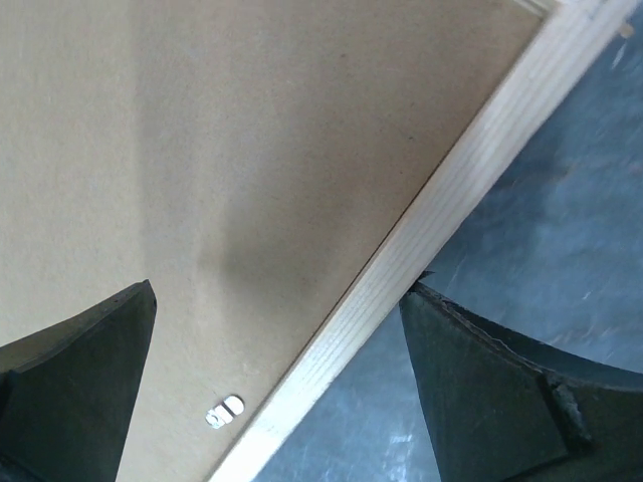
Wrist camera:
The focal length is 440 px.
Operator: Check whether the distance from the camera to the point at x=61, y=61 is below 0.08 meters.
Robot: no
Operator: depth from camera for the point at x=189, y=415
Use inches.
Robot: 7.7 inches.
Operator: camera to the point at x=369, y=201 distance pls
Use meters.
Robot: The camera is 0.154 meters from the point at x=369, y=201.
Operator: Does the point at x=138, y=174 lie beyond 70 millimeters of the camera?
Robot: yes
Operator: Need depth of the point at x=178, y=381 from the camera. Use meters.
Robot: Looks like 0.191 meters.
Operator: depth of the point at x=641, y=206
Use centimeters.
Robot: 14.4 centimeters, roughly.
